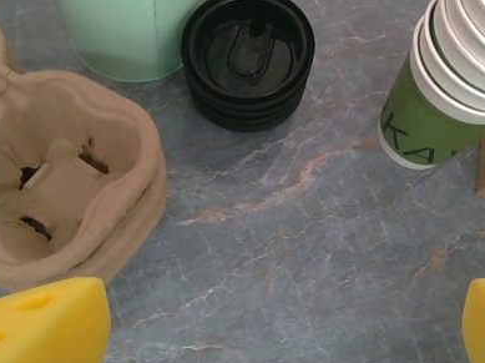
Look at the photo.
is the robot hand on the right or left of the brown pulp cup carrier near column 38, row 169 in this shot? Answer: right
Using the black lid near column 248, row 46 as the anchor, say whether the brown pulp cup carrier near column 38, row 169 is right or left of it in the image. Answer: left
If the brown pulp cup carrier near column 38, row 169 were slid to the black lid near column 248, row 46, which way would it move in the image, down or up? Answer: up
